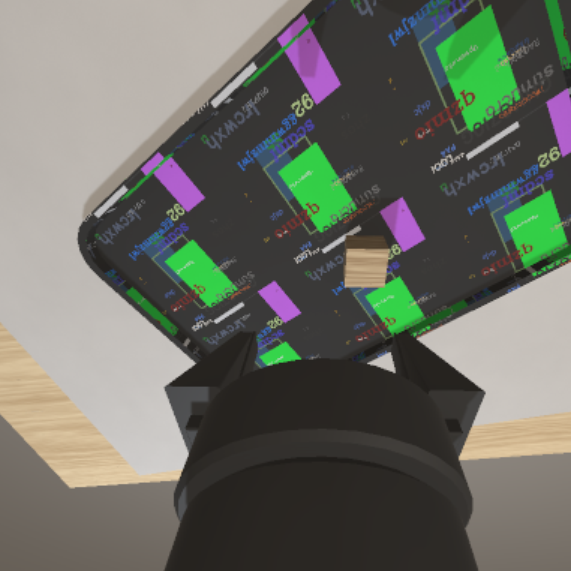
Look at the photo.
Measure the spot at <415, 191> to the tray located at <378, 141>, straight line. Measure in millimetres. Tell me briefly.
Approximately 39 mm.
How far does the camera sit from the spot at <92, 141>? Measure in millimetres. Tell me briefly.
I'd say 230 mm.
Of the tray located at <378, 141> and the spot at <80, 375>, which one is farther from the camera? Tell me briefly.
The spot at <80, 375> is the farther one.
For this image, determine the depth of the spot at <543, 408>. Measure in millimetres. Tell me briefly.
The depth is 277 mm.
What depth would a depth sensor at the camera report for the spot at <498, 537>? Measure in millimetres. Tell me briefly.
1677 mm or so.
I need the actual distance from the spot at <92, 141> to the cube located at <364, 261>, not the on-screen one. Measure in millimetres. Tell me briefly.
Estimated: 186 mm.
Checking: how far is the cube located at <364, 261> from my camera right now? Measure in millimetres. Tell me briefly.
Estimated at 208 mm.
